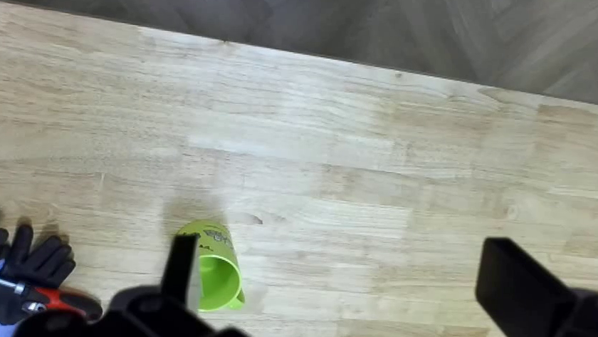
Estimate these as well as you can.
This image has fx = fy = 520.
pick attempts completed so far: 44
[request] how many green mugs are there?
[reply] just one
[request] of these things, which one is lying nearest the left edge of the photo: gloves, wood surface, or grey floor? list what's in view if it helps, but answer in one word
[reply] gloves
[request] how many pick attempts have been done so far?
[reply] 44 pick attempts
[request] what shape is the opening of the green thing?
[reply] it's round, looking like an oval from this angle.
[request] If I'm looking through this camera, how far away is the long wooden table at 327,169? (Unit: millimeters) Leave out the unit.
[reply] 728
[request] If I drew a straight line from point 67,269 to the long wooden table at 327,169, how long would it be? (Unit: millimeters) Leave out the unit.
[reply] 380
